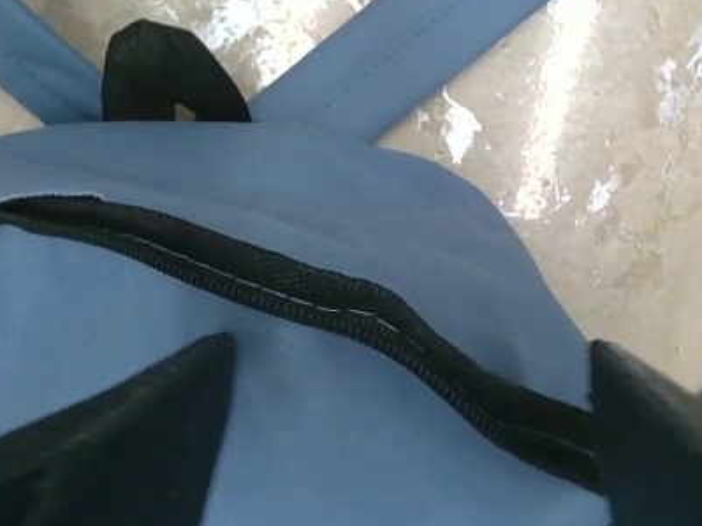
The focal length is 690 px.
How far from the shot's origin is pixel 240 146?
0.228 m

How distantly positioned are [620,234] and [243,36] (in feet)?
0.596

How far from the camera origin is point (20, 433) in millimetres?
94

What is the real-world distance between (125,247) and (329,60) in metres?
0.142

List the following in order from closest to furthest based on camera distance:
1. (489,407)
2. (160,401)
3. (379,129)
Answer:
(160,401) < (489,407) < (379,129)

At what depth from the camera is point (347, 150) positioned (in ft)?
0.791

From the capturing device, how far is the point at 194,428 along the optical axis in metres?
0.131

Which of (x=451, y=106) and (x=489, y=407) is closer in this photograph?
(x=489, y=407)

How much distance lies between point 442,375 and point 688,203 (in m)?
0.186

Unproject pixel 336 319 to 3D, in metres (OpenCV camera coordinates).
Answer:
(-0.003, 0.013, 0.167)

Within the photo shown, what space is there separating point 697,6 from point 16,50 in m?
0.265

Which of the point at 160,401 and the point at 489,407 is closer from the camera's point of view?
the point at 160,401

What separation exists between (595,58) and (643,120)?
3.4 centimetres

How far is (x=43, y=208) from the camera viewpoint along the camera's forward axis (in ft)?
0.570

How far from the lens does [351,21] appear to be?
0.278 m

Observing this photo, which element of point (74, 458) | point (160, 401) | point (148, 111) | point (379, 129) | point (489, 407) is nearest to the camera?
point (74, 458)

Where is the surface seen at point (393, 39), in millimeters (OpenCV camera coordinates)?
(17, -91, 278)

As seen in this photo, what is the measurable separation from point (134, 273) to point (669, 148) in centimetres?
22.7

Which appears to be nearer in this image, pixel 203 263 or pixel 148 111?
pixel 203 263

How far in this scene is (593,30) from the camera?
0.278 meters

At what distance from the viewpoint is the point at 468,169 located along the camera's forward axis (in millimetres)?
290

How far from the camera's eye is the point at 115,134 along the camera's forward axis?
0.228m

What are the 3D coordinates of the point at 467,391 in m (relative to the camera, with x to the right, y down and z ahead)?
(0.028, 0.031, 0.166)
